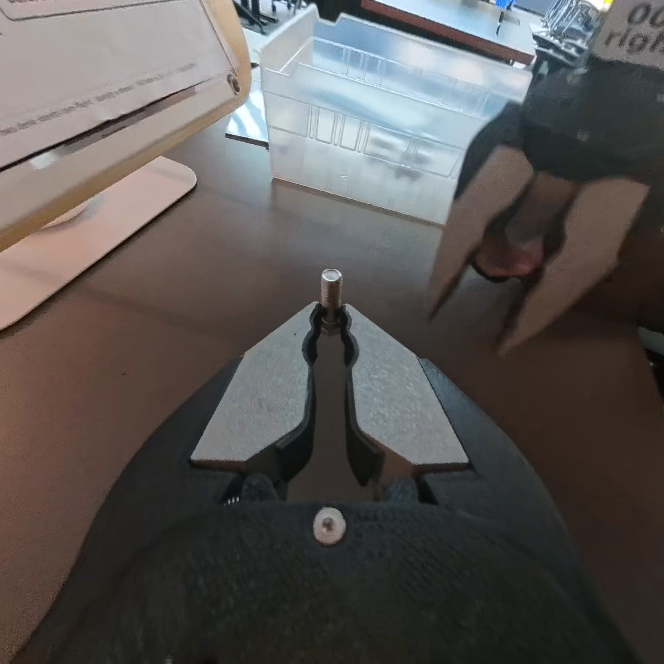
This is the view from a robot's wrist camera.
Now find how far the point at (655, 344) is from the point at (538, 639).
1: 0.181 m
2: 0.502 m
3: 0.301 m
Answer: 2: 0.502 m
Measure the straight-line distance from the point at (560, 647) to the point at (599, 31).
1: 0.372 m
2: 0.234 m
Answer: 2: 0.234 m
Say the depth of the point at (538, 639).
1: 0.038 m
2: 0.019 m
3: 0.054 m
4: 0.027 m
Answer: 1: 0.038 m
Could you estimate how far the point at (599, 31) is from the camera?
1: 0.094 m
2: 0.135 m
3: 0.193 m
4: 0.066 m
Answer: 2: 0.135 m
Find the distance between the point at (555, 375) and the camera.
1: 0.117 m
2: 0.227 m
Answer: 2: 0.227 m
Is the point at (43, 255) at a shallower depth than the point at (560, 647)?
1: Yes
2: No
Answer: 2: No
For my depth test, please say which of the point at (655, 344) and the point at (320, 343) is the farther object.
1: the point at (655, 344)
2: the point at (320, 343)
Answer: 1: the point at (655, 344)
